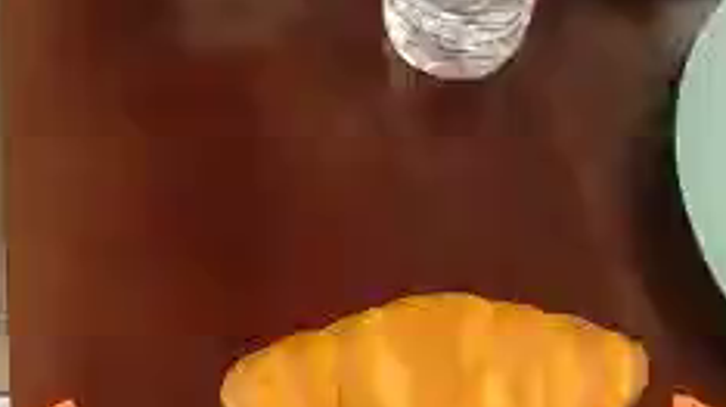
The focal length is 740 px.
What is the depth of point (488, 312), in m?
0.243
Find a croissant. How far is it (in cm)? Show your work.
Position in the image: (439, 399)
Opposite edges: (221, 399), (634, 399)
Span in pixels = 634 - 221 = 413 px
Real span ~ 13.7 cm
Depth = focal length * real span / span in pixels = 740 * 13.7 / 413 = 24.5 cm
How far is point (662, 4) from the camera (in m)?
0.336
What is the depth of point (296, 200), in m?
0.299
